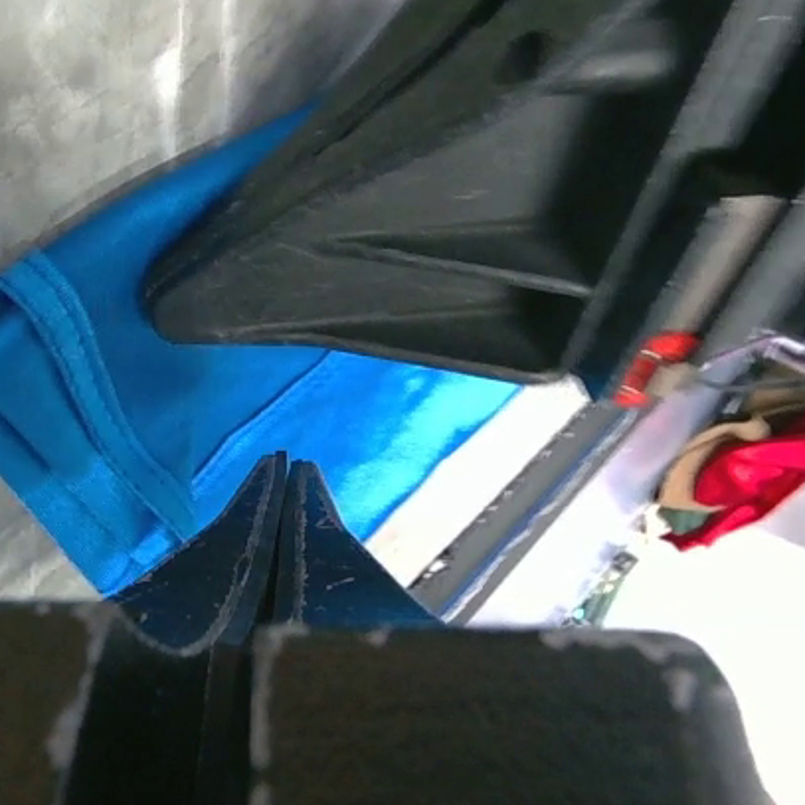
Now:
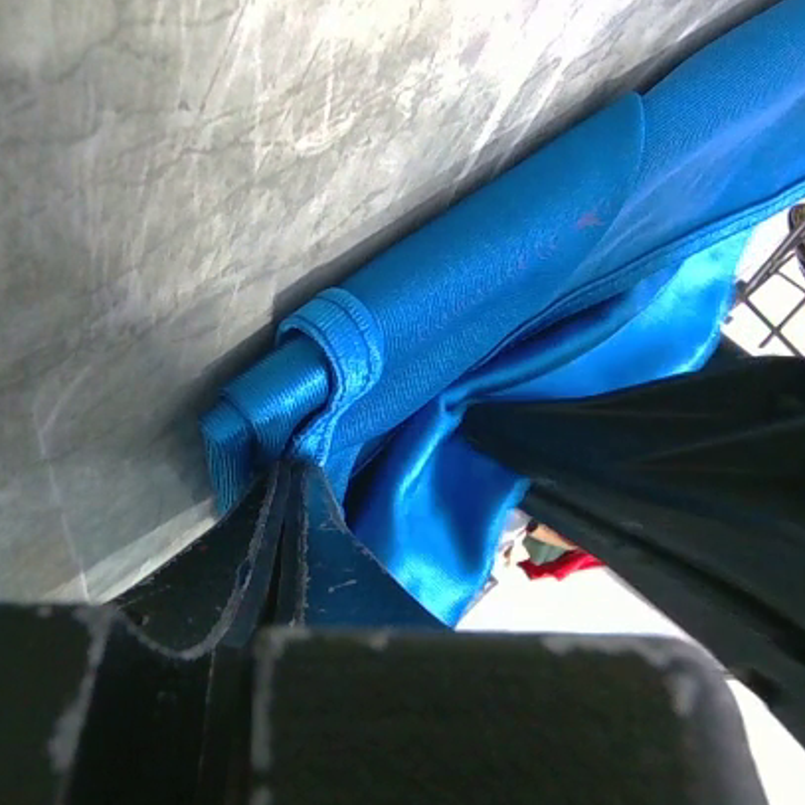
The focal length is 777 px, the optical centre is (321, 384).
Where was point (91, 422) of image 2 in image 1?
out of view
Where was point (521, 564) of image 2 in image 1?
[664, 537]
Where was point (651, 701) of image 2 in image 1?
on the gripper
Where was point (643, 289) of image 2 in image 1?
hidden
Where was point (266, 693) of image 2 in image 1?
on the gripper
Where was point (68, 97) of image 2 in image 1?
out of view
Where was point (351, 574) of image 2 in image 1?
on the gripper
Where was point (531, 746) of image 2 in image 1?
on the gripper
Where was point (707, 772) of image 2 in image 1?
on the gripper
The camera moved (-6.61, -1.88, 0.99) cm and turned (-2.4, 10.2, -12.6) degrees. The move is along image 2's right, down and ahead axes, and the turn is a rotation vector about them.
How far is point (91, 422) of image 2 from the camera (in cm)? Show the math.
In image 1: out of view, so can't triangulate
Depth by eye ≈ 9.9 cm
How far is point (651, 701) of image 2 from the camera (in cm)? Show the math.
In image 1: it moves with the camera, so can't triangulate
Depth by eye ≈ 3.1 cm
